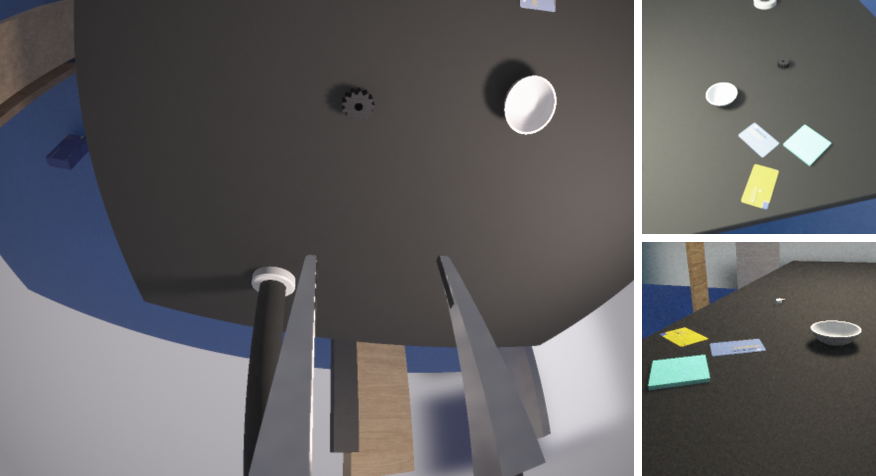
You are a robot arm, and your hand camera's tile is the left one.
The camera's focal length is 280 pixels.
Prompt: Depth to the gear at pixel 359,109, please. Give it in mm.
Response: 298 mm from the camera.

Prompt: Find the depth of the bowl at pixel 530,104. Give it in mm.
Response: 266 mm, roughly.

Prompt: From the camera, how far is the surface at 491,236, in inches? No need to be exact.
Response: It's about 18 in away.

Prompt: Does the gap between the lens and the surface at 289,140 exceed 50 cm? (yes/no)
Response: No.

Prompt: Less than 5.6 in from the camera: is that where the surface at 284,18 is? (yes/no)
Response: No.

